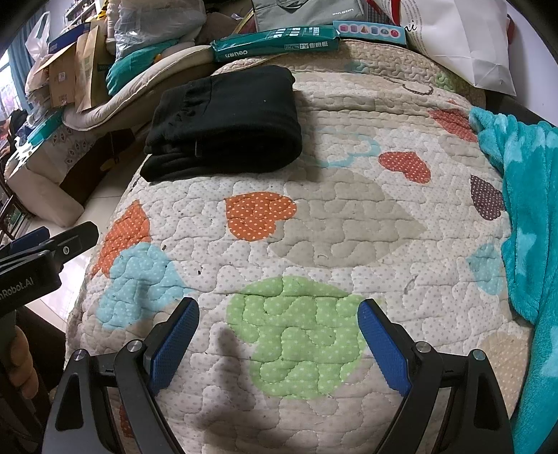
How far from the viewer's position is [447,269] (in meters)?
0.134

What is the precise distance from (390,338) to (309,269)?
0.081 m

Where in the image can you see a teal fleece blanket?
(533, 243)

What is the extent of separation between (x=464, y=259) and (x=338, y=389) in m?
0.144

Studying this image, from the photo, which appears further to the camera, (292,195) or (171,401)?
(292,195)

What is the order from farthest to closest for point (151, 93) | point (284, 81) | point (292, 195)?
point (151, 93)
point (284, 81)
point (292, 195)

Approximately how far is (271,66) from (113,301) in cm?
32.2

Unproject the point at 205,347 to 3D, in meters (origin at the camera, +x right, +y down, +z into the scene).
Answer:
(-0.047, 0.075, 0.119)

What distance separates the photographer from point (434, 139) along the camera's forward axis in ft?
0.766

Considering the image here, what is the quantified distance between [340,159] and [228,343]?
0.653 feet

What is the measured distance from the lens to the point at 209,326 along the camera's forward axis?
0.419 ft

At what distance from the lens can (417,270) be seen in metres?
0.138

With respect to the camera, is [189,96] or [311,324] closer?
[311,324]

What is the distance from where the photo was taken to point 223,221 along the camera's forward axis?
0.180m

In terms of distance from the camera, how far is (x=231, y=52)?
1.386 feet

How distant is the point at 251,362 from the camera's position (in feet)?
0.369

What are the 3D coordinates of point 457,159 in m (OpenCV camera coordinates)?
(0.231, -0.092, 0.208)

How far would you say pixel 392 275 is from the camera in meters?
0.138
